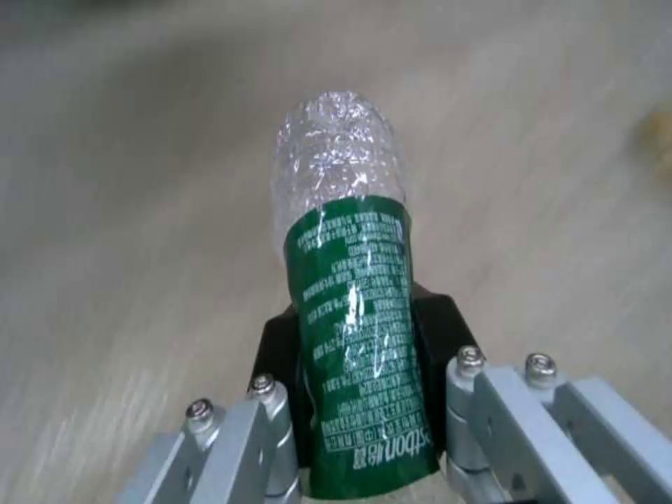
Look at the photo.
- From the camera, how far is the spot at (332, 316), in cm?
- It's about 9.5 cm away.
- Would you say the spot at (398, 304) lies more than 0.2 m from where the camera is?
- no
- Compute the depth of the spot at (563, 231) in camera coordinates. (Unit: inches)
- Estimated at 15.2 in.
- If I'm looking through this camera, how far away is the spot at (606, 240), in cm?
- Close to 38.5 cm.
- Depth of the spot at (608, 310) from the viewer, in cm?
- About 34.2 cm from the camera.
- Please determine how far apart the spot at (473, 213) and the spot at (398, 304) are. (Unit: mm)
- It's about 323 mm.
